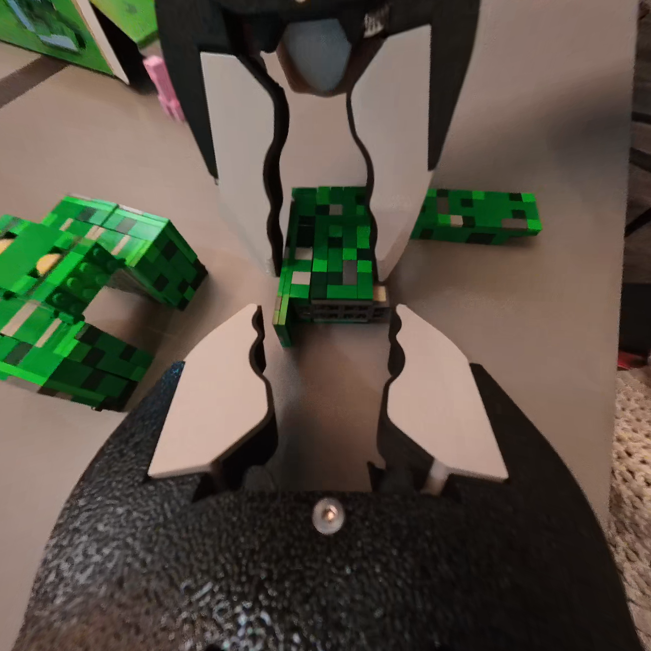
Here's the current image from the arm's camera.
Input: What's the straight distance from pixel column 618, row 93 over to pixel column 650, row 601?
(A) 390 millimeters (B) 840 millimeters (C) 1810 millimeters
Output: (A) 390 millimeters
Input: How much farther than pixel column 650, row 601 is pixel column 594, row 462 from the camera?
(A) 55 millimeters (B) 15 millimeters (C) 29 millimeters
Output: (C) 29 millimeters
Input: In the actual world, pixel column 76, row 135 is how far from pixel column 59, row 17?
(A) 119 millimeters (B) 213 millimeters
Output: (A) 119 millimeters
